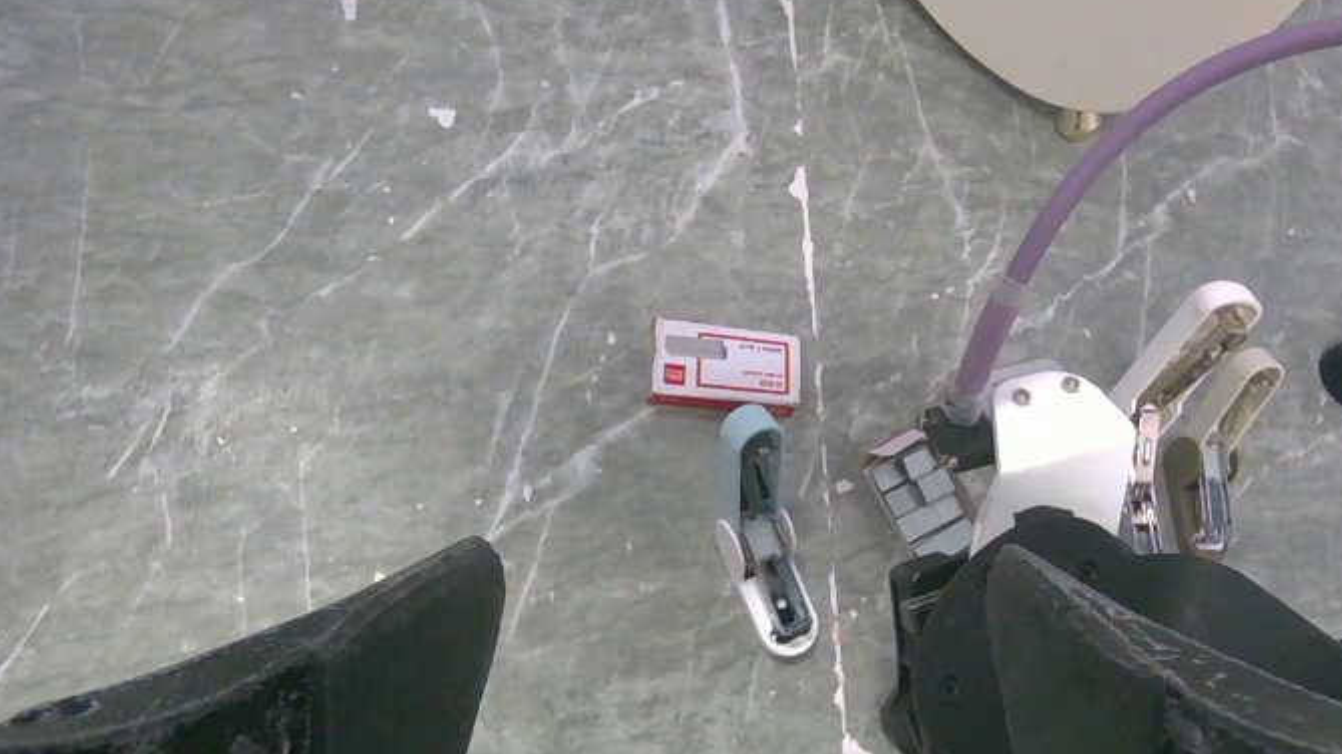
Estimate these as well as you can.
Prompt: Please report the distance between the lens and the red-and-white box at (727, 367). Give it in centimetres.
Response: 39.6 centimetres or so.

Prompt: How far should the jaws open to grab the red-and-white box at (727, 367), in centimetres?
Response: That'd be about 4.0 centimetres.

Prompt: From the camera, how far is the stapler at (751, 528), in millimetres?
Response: 373 millimetres.

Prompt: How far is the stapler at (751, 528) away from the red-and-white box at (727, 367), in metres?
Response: Roughly 0.076 metres in a straight line.

